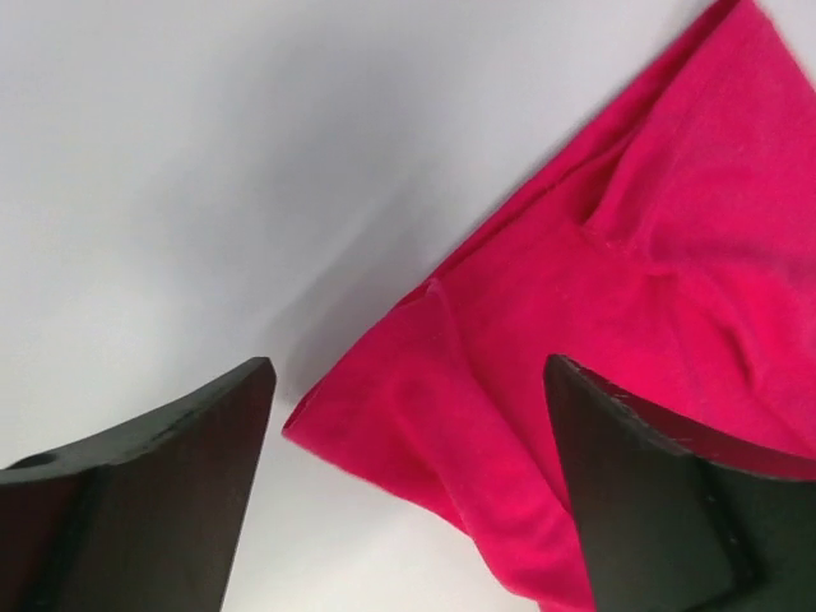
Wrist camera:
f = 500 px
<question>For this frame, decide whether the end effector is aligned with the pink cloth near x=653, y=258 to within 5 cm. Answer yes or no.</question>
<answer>no</answer>
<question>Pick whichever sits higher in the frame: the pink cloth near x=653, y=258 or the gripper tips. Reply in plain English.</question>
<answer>In the frame, the pink cloth near x=653, y=258 appears higher than the gripper tips.</answer>
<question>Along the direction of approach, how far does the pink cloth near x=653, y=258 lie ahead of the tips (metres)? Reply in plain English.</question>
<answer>Moving straight along its axis, the tool tip reaches the level of the pink cloth near x=653, y=258 after 0.048 m.</answer>
